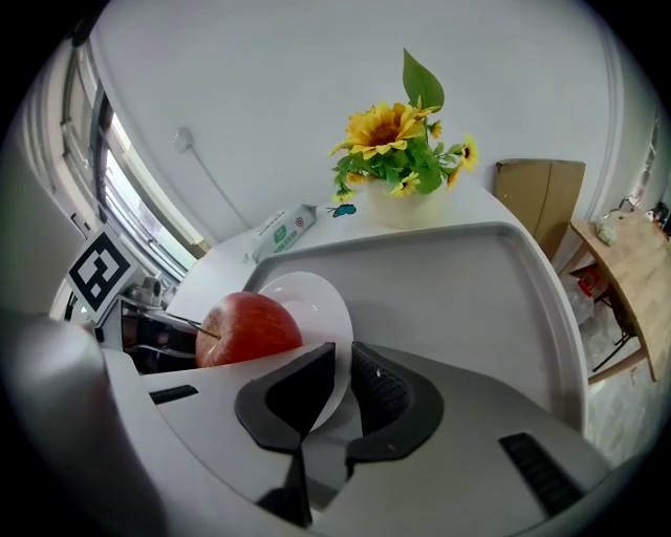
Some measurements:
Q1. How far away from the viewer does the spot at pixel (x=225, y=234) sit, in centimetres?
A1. About 75.7cm from the camera.

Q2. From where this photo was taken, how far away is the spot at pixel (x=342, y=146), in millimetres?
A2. The spot at pixel (x=342, y=146) sits about 171mm away.

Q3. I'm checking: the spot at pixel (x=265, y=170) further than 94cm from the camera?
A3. No

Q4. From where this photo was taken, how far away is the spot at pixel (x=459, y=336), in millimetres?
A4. It's about 105mm away.

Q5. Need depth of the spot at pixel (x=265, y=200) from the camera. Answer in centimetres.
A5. Close to 59.4cm.

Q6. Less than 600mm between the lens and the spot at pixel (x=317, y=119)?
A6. Yes

